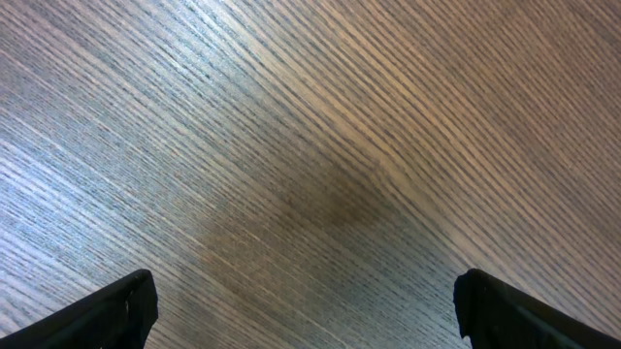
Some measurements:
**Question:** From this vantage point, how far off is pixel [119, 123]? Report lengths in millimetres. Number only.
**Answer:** 112

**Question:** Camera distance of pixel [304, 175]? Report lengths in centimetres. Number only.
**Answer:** 12.0

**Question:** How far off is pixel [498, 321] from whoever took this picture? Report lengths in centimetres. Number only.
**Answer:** 7.8

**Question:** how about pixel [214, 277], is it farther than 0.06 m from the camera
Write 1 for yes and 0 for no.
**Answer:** 1

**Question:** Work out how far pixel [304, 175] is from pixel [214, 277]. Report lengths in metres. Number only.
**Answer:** 0.053

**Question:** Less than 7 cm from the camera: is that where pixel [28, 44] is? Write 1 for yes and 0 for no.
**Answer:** 0

